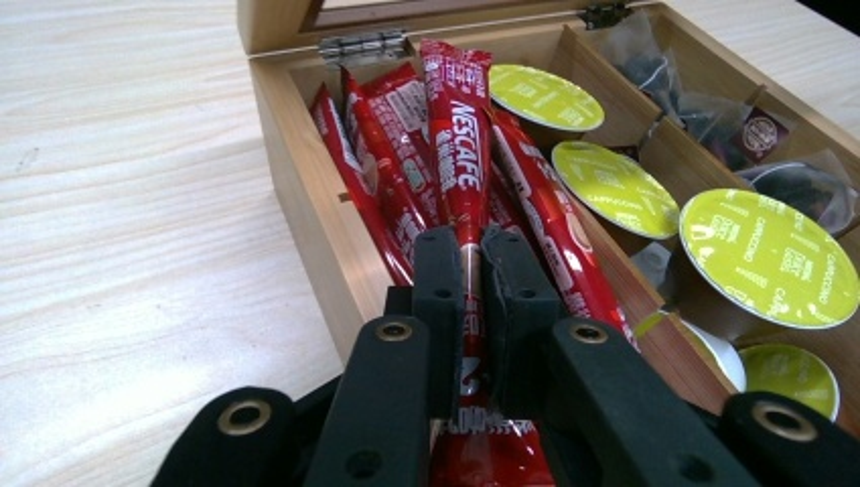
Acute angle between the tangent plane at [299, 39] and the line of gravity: 37 deg
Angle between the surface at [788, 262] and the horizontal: 2 deg
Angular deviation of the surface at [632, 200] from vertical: 76 deg
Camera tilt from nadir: 37 deg
